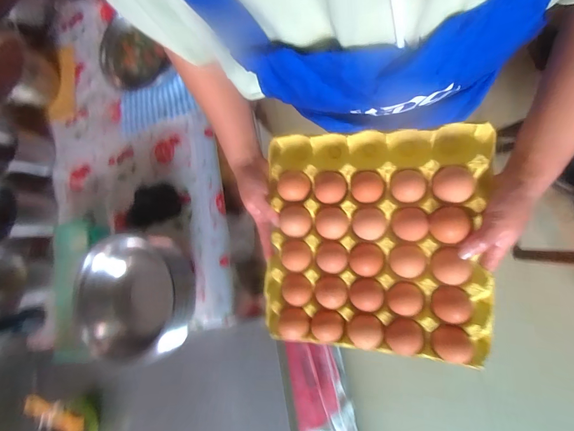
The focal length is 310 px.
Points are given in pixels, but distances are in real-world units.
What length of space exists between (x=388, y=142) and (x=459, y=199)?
11.1cm

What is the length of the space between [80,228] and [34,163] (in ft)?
0.78

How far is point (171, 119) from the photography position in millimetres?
766

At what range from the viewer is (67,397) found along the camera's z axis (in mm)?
765

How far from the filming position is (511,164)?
1.211 feet

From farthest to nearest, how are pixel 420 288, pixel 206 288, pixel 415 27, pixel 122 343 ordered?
pixel 206 288, pixel 122 343, pixel 420 288, pixel 415 27

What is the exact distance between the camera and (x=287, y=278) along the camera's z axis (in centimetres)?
45.4

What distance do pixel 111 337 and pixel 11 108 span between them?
2.317 ft

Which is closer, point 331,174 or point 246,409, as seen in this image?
point 331,174

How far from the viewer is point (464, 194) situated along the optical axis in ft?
1.22

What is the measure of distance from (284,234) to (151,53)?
1.967ft

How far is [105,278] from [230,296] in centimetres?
26.4

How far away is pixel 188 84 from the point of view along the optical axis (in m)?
0.45

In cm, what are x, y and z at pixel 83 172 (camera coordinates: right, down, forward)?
(-55.0, -11.7, 84.6)

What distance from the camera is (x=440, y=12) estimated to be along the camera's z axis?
216 mm

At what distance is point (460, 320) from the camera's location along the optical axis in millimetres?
372

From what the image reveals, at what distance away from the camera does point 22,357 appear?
78.6cm

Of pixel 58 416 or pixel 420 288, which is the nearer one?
pixel 420 288

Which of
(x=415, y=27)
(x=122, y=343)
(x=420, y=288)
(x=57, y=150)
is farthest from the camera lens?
(x=57, y=150)

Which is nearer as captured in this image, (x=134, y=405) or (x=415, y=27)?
(x=415, y=27)

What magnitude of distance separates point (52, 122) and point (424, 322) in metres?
1.05

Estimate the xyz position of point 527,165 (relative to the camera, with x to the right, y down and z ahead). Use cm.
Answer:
(27.0, -5.6, 35.2)

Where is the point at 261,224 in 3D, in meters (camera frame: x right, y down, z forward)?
(-0.040, 0.014, 0.483)
